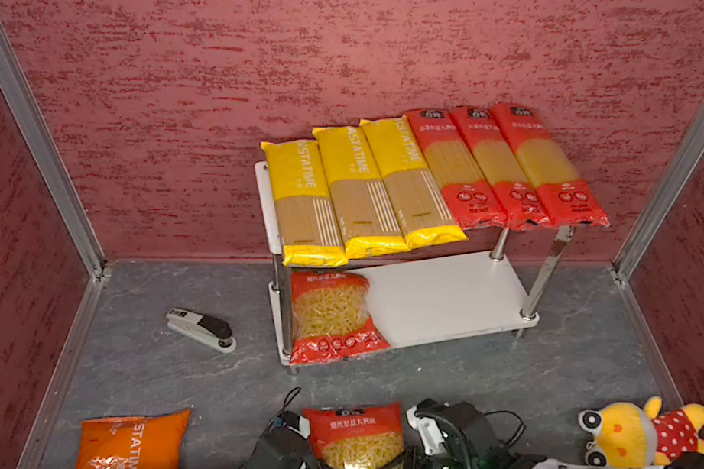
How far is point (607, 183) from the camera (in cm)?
110.8
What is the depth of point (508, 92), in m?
0.949
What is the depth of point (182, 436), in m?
0.941
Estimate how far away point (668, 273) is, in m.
1.128
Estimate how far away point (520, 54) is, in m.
0.897
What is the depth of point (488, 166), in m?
0.851
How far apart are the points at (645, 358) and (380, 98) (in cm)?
71.9
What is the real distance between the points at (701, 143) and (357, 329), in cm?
71.7
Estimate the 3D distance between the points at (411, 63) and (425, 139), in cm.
13.4
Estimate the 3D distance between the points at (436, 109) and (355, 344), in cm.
42.6
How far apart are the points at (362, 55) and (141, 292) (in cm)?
65.4
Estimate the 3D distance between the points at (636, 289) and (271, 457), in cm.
98.0
